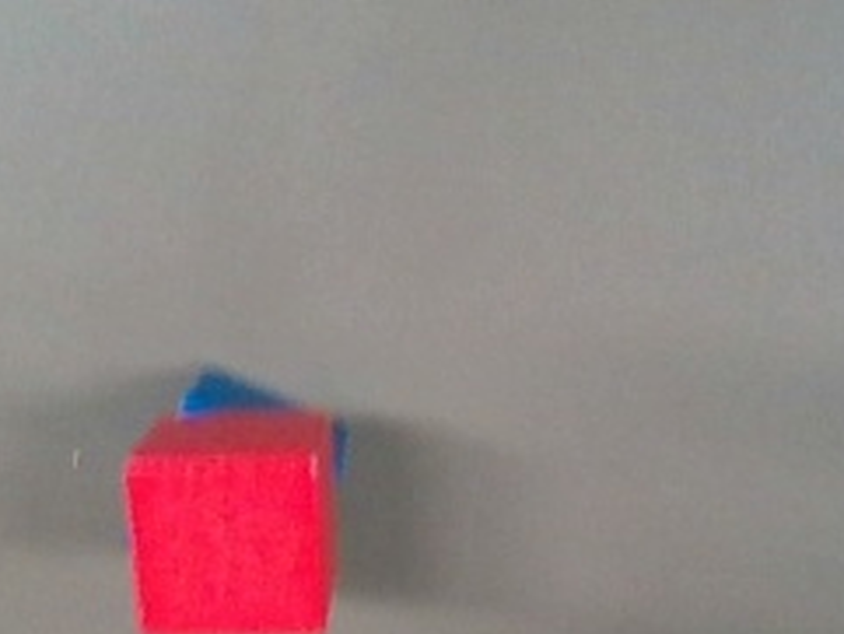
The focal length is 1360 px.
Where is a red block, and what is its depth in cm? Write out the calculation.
Location: (229, 544)
Edges: (131, 525), (334, 525)
Size in the image = 334 - 131 = 203 px
Real size ~ 5.1 cm
Distance from the camera = focal length * real size / size in the image = 1360 * 5.1 / 203 = 34.2 cm
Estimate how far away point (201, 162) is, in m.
0.414
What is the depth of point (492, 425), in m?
0.433
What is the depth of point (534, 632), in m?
0.452
